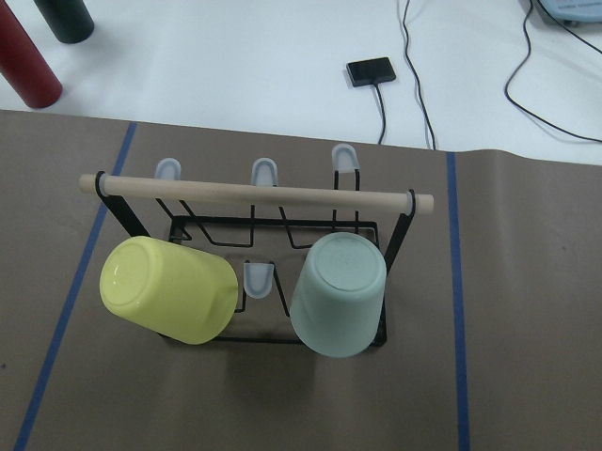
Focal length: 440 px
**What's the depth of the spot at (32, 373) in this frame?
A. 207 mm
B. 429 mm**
B

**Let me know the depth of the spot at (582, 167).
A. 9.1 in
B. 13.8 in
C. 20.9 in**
C

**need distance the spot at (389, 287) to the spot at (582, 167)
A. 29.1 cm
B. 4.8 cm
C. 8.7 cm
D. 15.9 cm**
A

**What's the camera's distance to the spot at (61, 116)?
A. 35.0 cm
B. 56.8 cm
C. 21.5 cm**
B

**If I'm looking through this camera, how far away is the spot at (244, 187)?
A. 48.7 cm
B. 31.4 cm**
B

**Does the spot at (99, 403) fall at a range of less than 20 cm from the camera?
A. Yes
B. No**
B

